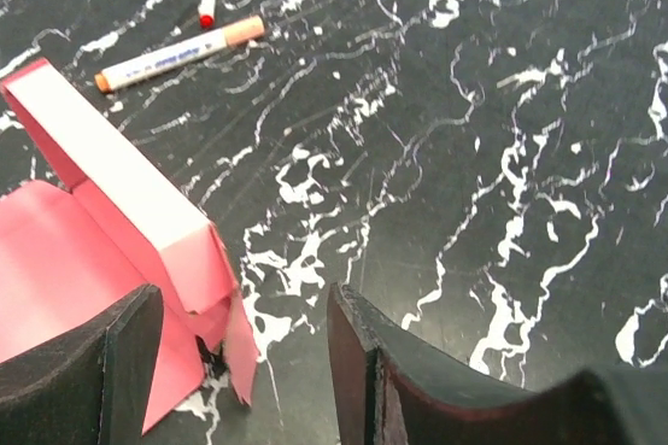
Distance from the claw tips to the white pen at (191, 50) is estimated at 25.3 centimeters.
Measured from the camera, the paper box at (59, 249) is 28.1 centimeters away.
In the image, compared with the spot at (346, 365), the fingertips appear higher.
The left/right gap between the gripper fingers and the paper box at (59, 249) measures 10.4 centimeters left.
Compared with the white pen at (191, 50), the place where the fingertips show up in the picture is lower.
